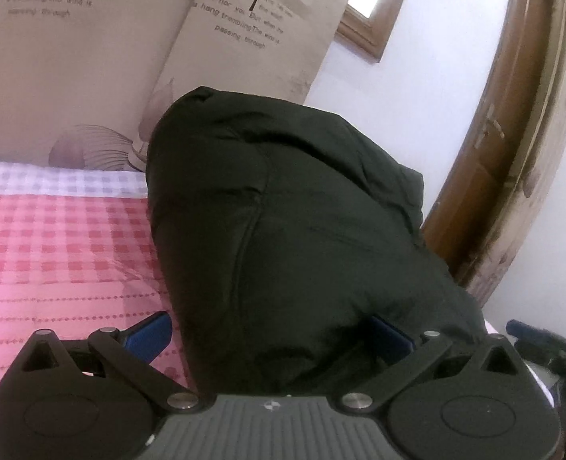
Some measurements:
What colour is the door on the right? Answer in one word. Brown
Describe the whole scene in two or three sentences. A big dark object with a smooth, creased surface fills the middle of the view, just beyond the black gripper. Behind it are a pink checked cloth and beige fabric with printed writing. A white wall and a brown wooden door are on the right.
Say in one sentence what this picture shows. A large, dark, crumpled bag-like object is held up close to a black gripper, with a pink checked cloth behind it.
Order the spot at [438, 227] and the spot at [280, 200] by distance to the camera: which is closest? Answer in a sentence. In the comparison between the spot at [438, 227] and the spot at [280, 200], the closer to the camera is the spot at [280, 200].
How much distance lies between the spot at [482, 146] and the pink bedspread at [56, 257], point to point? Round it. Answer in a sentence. Measured in 3D, the distance from the spot at [482, 146] to the pink bedspread at [56, 257] is 117 centimetres.
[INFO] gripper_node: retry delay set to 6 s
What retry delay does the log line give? 6 s
